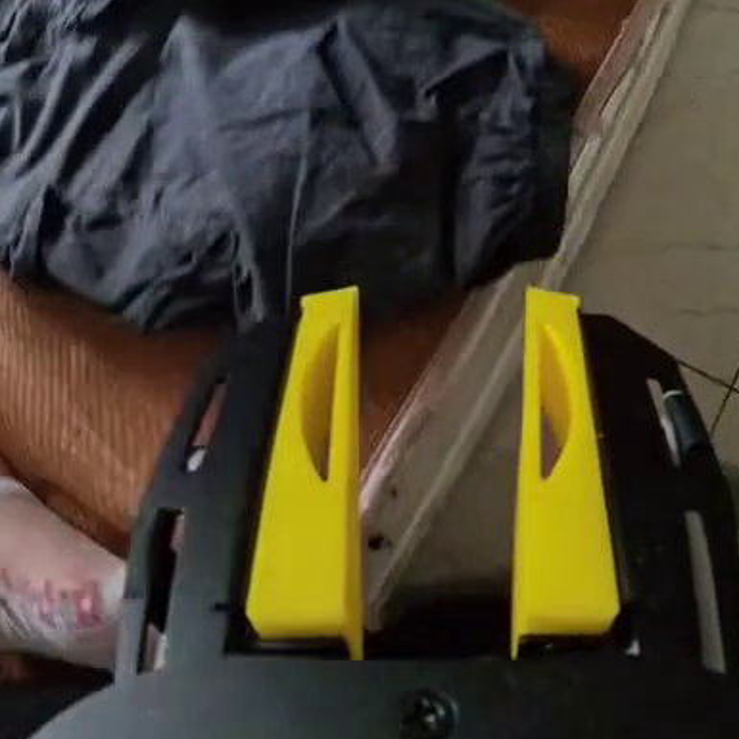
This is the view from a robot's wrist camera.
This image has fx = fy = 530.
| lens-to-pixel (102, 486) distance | 33.8 cm |
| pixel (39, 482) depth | 35.8 cm |
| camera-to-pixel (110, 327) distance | 35.6 cm |
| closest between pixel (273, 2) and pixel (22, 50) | pixel (273, 2) |
